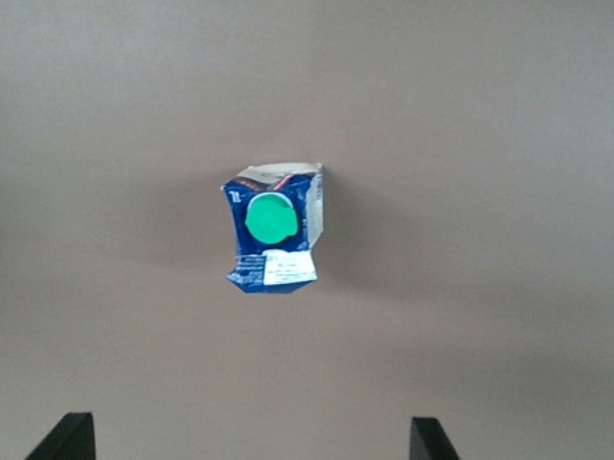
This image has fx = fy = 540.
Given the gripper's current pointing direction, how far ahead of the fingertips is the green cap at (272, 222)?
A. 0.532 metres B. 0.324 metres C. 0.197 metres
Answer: C. 0.197 metres
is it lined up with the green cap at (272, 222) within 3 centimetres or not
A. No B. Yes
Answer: A. No
